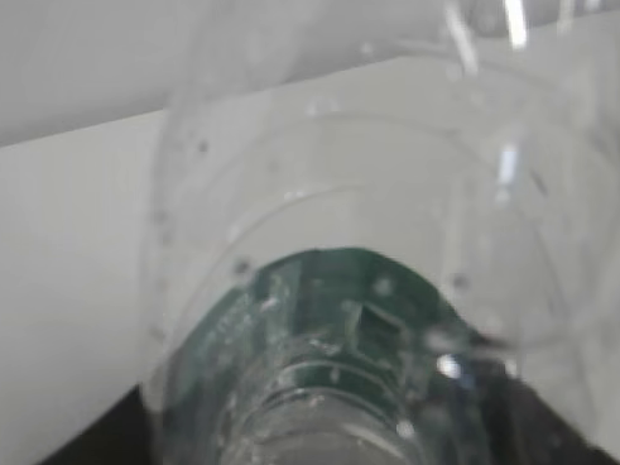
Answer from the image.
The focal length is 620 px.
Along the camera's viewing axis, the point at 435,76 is 40.0 cm out.
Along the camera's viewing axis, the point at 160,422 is 8.6 cm out.
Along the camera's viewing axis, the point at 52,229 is 23.0 cm out.
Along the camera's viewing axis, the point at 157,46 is 30.1 cm out.
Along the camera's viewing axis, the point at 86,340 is 19.3 cm out.
